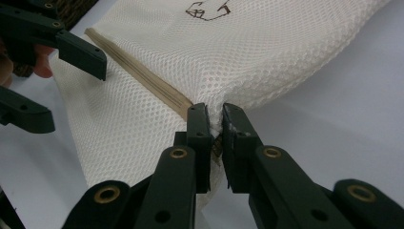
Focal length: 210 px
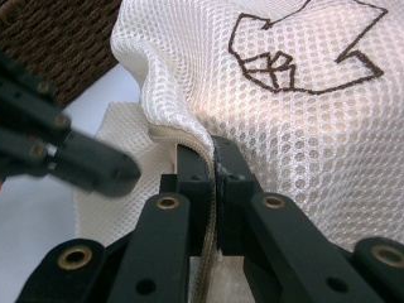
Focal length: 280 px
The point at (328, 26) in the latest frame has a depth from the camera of 129 mm.
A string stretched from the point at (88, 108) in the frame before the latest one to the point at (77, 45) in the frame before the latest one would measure 59 mm.
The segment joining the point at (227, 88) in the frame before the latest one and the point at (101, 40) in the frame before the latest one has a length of 174 mm.
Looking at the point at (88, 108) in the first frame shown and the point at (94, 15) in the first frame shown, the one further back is the point at (94, 15) in the first frame shown.
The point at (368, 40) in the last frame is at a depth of 120 mm.
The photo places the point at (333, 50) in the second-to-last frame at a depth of 127 mm.
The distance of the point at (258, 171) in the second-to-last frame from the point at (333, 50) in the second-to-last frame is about 104 mm.
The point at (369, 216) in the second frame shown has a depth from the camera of 118 mm.
